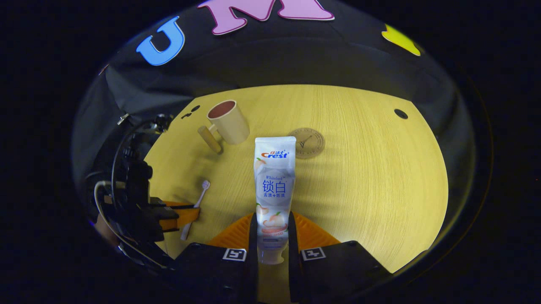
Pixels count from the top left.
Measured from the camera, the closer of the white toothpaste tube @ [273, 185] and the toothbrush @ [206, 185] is the white toothpaste tube.
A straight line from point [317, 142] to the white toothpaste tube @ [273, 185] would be 21 cm long.
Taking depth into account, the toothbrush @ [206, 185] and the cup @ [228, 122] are 17 cm apart.
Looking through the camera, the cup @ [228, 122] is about 29 cm away.
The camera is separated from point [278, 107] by 40 cm.
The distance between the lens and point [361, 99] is 35 cm.
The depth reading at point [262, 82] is 47 cm.
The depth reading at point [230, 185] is 27 cm.
